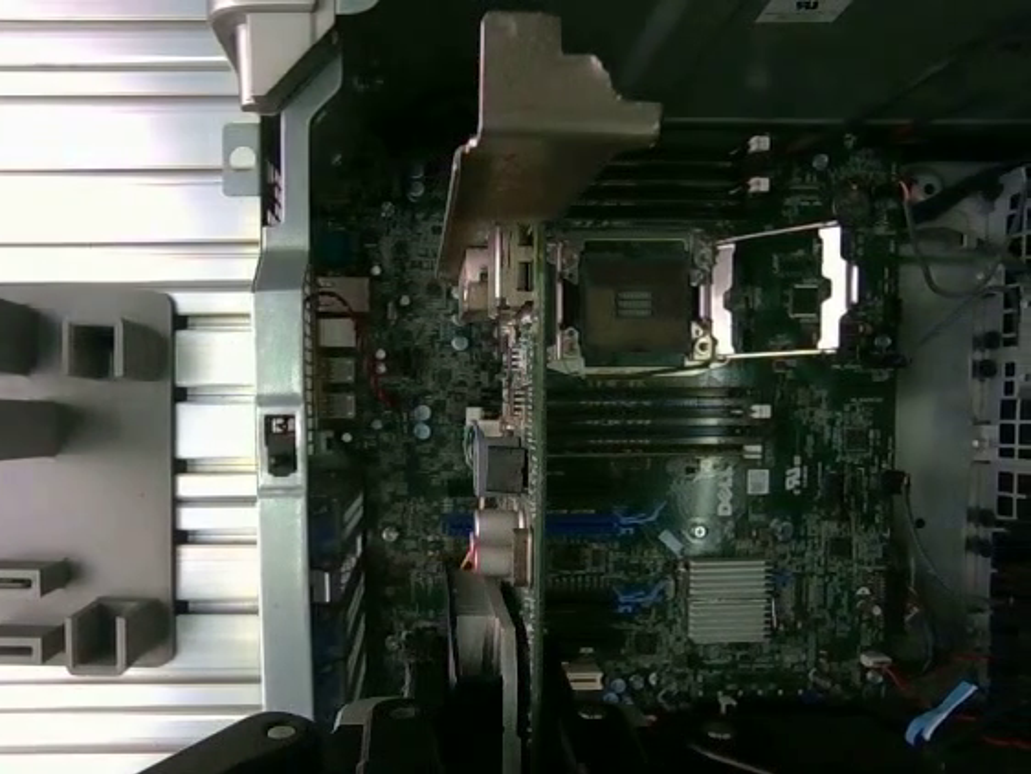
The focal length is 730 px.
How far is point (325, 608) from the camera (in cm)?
27.6
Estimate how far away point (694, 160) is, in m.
0.375
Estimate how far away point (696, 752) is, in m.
0.100
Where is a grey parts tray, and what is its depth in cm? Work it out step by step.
Location: (6, 558)
Edge pixels: (15, 287), (15, 663)
Size in pixels = 663 - 287 = 376 px
Physical size ≈ 20.3 cm
Distance from the camera = focal length · physical size / size in pixels = 730 · 20.3 / 376 = 39.4 cm
